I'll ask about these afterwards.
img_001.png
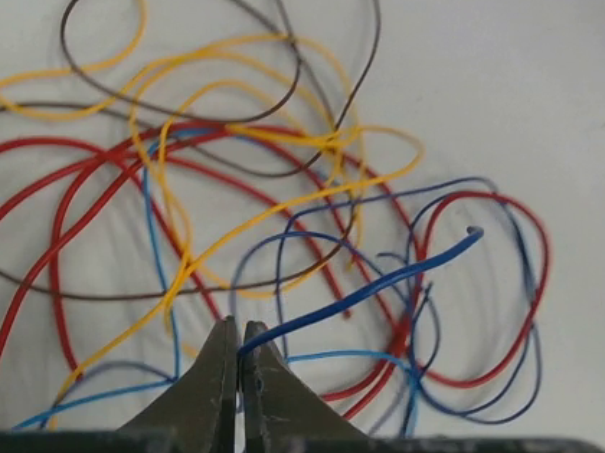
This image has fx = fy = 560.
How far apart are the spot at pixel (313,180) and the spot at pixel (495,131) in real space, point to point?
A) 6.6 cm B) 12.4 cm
B

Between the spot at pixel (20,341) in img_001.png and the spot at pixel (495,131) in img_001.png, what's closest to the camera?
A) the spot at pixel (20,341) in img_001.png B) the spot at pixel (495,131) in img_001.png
A

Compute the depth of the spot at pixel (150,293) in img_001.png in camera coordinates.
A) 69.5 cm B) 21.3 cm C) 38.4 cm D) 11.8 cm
B

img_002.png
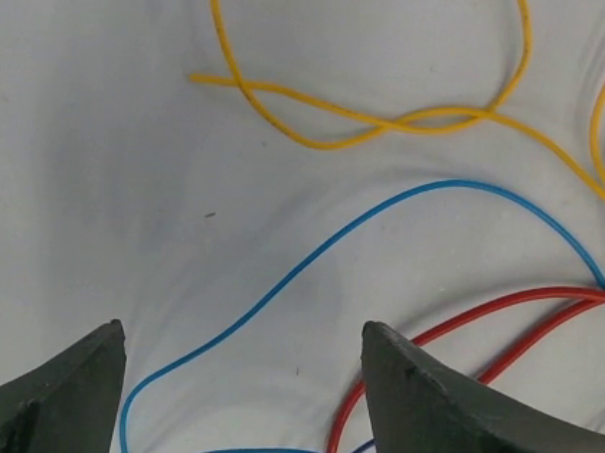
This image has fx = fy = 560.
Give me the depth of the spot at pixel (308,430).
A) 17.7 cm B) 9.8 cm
A

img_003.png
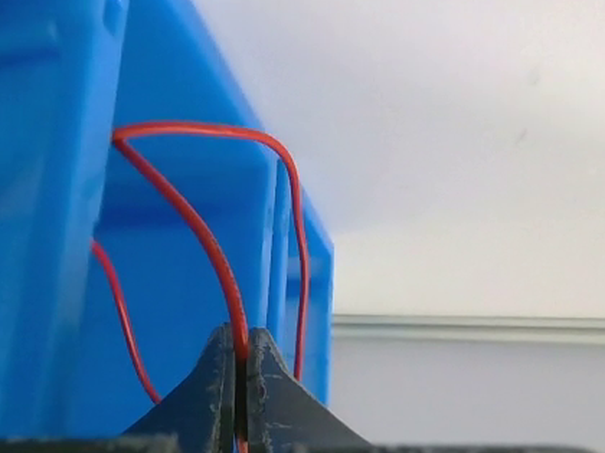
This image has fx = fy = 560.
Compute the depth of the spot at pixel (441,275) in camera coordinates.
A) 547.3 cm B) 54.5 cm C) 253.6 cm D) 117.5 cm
B

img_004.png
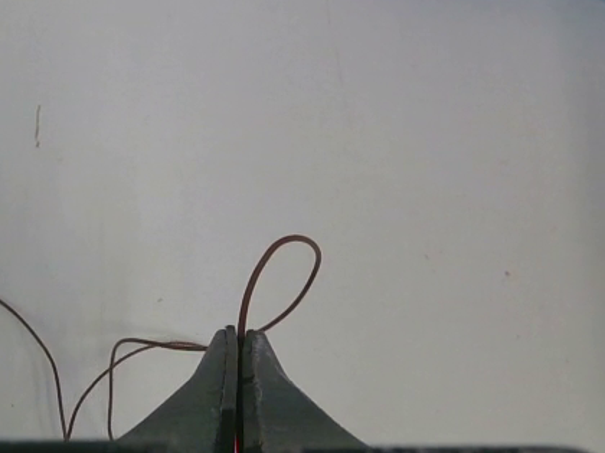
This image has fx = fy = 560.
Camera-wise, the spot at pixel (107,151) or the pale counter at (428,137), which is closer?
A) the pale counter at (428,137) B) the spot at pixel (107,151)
B

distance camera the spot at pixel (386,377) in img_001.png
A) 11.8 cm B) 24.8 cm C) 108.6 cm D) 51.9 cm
B

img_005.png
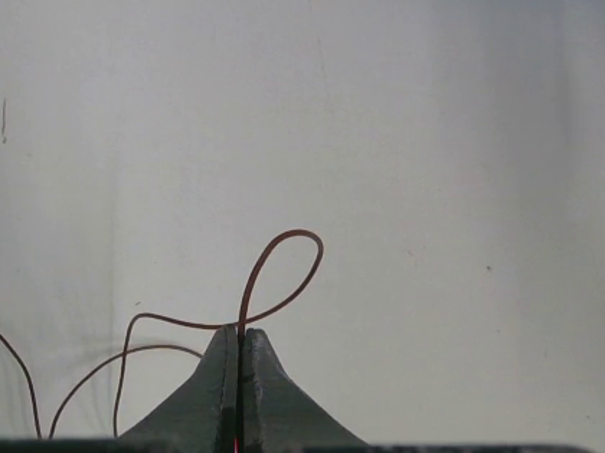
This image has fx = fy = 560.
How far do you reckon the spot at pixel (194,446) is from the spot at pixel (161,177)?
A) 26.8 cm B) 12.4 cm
A

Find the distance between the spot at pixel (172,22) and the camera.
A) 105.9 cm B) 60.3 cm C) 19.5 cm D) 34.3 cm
D

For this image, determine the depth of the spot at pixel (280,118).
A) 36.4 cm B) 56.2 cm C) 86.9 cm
A

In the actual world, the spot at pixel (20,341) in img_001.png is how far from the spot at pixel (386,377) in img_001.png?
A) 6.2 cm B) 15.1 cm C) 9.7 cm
B

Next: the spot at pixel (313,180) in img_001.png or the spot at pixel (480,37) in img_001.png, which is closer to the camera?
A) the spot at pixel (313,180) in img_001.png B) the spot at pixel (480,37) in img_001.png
A

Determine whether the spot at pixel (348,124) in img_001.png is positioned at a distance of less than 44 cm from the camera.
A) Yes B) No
A

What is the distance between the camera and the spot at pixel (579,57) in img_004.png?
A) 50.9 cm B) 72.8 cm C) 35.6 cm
A

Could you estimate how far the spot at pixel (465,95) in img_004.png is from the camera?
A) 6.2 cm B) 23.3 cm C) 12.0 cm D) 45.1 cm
D

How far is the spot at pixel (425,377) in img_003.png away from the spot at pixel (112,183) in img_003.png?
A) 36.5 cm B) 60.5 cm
B

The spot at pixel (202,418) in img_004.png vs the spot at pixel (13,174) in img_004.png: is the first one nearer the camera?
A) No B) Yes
B

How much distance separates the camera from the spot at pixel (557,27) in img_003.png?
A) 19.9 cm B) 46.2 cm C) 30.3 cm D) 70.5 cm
A

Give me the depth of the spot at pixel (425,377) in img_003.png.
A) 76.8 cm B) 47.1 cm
A

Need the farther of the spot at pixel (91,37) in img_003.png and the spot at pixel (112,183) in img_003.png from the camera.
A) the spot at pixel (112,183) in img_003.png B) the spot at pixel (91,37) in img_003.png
A

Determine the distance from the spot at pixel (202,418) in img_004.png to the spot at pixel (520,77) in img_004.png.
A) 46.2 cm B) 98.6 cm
A

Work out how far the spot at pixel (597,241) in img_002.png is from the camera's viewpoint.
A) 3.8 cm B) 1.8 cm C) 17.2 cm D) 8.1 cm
C

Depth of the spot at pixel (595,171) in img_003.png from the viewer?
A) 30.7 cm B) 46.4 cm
A

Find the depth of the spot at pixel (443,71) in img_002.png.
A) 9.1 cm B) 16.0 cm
B

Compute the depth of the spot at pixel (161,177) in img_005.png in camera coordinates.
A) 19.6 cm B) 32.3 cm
B

